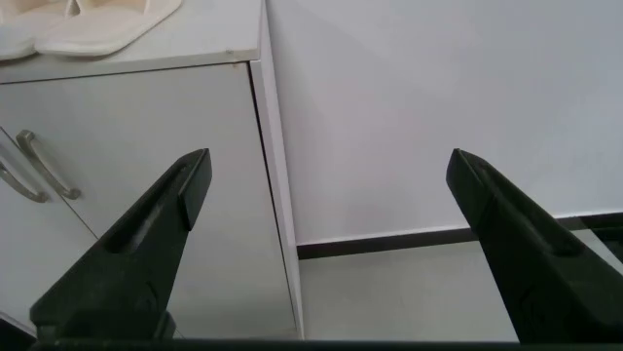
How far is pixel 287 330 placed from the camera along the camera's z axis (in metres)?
0.662

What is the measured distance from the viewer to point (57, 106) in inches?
11.53

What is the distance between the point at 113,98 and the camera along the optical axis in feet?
0.947

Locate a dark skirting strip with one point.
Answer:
(390, 243)

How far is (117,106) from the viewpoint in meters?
0.294

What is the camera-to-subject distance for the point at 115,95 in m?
0.286
